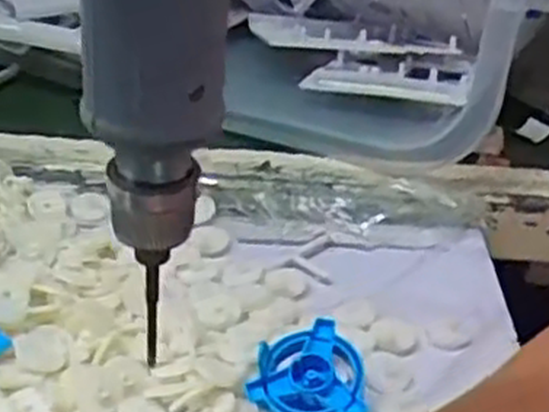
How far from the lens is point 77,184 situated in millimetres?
566

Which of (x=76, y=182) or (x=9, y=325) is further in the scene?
(x=76, y=182)

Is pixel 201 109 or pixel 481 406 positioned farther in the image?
pixel 481 406

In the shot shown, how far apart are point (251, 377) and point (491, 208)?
0.228 metres

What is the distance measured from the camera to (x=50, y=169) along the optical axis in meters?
0.569

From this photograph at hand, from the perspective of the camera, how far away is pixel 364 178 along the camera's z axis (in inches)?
22.67

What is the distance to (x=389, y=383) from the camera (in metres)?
0.431

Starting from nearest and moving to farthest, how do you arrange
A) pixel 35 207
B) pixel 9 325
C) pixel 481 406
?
pixel 481 406
pixel 9 325
pixel 35 207

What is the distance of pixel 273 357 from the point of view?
1.366 ft

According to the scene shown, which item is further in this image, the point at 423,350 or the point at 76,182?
the point at 76,182

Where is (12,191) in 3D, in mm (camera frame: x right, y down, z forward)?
(-163, -9, 543)

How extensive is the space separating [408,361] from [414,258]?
9.9 cm

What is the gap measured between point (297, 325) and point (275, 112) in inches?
7.82

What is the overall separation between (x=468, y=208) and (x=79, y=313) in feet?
0.852

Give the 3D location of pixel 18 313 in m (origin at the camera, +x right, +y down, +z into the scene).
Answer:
(-0.127, 0.053, 0.431)

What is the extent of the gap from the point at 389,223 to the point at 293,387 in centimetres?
17.4

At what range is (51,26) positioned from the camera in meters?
0.661

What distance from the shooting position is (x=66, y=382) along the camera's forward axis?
398 mm

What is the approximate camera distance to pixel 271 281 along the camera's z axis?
490mm

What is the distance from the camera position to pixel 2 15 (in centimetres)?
67.7

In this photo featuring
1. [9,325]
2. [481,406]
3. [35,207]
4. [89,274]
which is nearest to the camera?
[481,406]

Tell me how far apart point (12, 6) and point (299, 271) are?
0.336 meters

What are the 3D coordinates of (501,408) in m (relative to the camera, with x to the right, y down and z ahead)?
(0.068, 0.061, 0.270)
